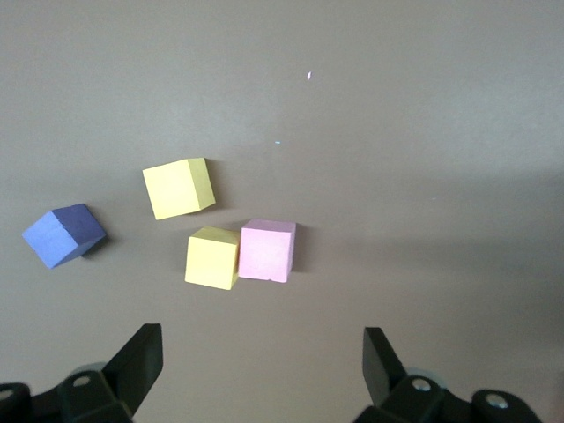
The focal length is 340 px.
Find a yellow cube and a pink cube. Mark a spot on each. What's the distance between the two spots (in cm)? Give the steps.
Yellow cube: pixel (179, 185), depth ≈ 41.2 cm
Pink cube: pixel (267, 240), depth ≈ 41.1 cm
Gap in the image plane ≈ 12.5 cm
Depth gap = 41.2 - 41.1 = 0.1 cm
Distance = √(gap in the image plane² + depth gap²) = √(12.5² + 0.1²) = 12.5 cm
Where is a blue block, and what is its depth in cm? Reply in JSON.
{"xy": [67, 231], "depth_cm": 44.4}
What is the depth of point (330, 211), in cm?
45.6
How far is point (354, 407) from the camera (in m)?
0.506
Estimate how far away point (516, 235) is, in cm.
43.4
